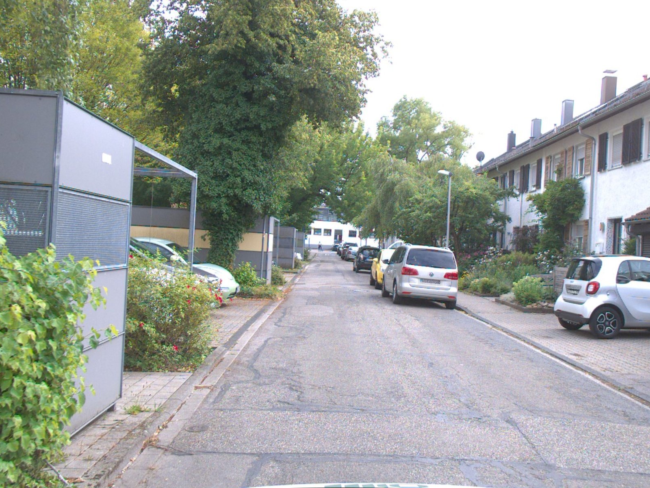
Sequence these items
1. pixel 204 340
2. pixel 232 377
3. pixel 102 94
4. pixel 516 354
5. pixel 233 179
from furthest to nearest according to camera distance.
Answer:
pixel 102 94 → pixel 233 179 → pixel 516 354 → pixel 204 340 → pixel 232 377

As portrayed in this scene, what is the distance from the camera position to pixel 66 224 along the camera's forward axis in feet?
14.2

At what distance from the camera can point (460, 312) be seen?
55.9 feet

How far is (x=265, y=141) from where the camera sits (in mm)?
18337

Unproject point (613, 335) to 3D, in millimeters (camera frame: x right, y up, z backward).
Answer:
(5524, -1663, -12442)

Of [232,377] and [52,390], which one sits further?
[232,377]

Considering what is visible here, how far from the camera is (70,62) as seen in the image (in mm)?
6180

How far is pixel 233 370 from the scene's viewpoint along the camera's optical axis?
8107 mm

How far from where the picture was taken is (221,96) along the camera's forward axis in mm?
18084

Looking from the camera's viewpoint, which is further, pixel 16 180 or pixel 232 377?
pixel 232 377

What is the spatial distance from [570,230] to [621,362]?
51.0 ft

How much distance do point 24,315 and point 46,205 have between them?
1.35m

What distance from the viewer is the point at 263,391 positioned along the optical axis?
23.0ft

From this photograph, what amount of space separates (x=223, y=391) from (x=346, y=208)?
4978 centimetres

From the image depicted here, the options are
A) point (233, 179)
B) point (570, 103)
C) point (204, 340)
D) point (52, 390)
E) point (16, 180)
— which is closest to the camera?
point (52, 390)

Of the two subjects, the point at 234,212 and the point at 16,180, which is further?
the point at 234,212

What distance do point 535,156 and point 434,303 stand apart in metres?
12.9

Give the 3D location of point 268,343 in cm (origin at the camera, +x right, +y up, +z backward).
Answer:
(-88, -148, -1028)

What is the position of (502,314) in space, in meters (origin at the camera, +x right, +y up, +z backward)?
(4.58, -1.72, -16.78)

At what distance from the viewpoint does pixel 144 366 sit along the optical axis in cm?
769

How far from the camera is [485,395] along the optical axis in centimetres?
704

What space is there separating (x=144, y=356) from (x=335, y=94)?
11910 millimetres

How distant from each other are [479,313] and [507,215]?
13.8 m
